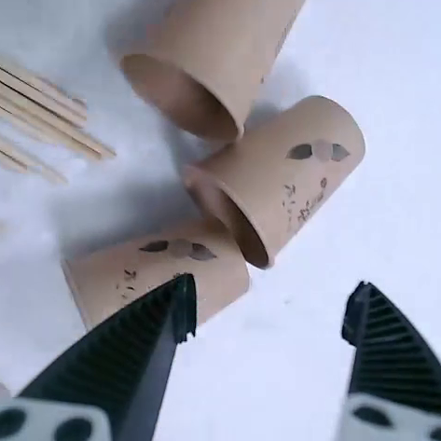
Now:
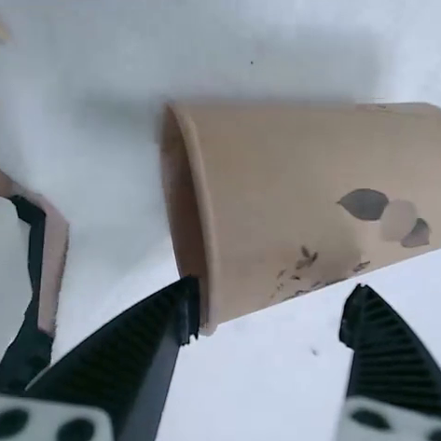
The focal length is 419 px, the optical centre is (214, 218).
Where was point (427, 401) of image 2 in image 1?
on the gripper
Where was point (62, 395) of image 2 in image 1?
on the gripper
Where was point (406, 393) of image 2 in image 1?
on the gripper
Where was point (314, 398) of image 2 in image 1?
out of view
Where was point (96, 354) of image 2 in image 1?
on the gripper
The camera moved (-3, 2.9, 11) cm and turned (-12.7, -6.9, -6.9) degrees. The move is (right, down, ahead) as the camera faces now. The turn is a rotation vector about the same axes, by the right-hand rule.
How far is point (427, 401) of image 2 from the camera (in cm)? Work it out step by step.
Match in image 1: it moves with the camera, so can't triangulate
Depth by eye ≈ 8.4 cm
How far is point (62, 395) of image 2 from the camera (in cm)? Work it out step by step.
Match in image 1: it moves with the camera, so can't triangulate
Depth by eye ≈ 8.6 cm
